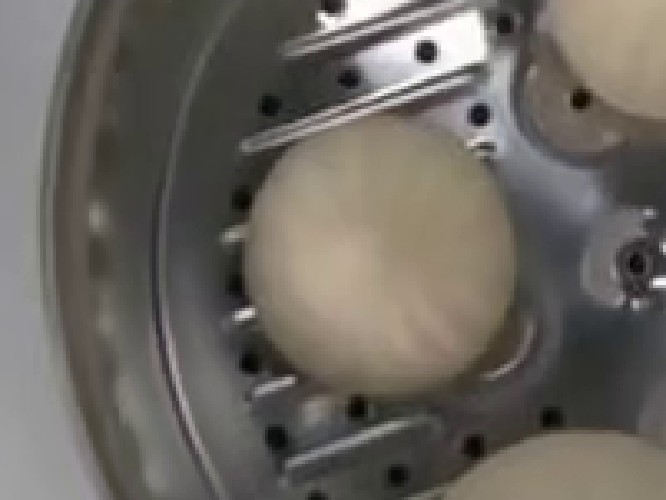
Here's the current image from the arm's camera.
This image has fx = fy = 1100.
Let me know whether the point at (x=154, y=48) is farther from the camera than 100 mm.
yes
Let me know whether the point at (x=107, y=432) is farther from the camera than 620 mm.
no
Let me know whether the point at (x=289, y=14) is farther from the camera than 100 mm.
yes
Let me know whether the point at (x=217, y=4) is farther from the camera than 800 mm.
no
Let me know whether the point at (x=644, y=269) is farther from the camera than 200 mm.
yes
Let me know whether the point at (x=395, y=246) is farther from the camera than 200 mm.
yes
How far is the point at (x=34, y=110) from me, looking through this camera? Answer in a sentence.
Measured from the camera, the point at (x=34, y=110) is 507 mm away.
